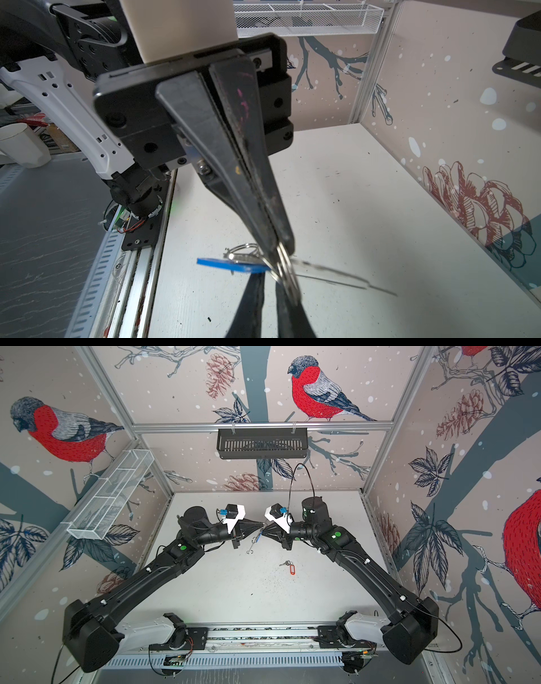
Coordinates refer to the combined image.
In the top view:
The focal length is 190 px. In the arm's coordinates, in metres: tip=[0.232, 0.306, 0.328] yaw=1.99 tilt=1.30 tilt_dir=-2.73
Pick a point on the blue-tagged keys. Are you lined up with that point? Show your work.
Blue-tagged keys: at (231, 265)
Spot straight below the gripper: (267, 274)
Offset right in the image ≈ -0.017 m
Offset up in the image ≈ 0.001 m
Image right, in the arm's axes = (cos(yaw), sin(yaw)) = (cos(1.99), sin(1.99)) = (-0.407, 0.913)
Image up, in the arm's axes = (-sin(yaw), cos(yaw)) = (-0.913, -0.407)
Move = offset right × image right + offset up × image up = -0.017 × (-0.407, 0.913) + 0.001 × (-0.913, -0.407) = (0.006, -0.016) m
Goal = tip + move = (0.232, 0.306) + (0.006, -0.016) = (0.238, 0.290) m
Distance to move = √(0.006² + (-0.016)²) = 0.017 m
Lined up (within 0.02 m)? 0.017 < 0.02, so yes
